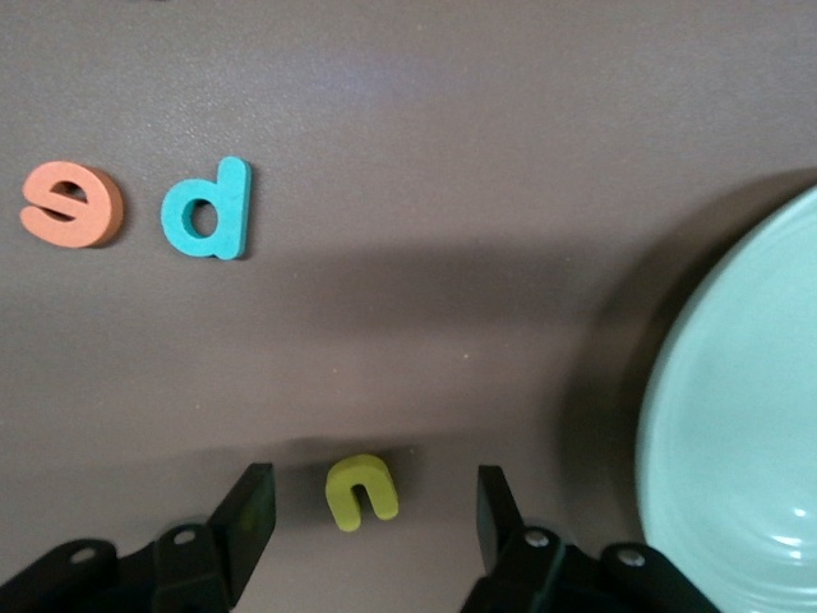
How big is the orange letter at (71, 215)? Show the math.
Actual size ≈ 2.5 cm
Edge pixels: (70, 247), (74, 164)
Apparent size = sqrt((74 - 70)^2 + (247 - 164)^2) = 83 px
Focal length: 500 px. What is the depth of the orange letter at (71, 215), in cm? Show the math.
Depth = focal length * actual size / apparent size = 500 * 2.5 / 83 = 15.1 cm
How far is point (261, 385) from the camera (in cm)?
17.2
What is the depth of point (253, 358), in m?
0.170
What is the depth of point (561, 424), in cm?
18.4
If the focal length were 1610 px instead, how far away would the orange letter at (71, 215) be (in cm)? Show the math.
Depth = focal length * actual size / apparent size = 1610 * 2.5 / 83 = 48.5 cm
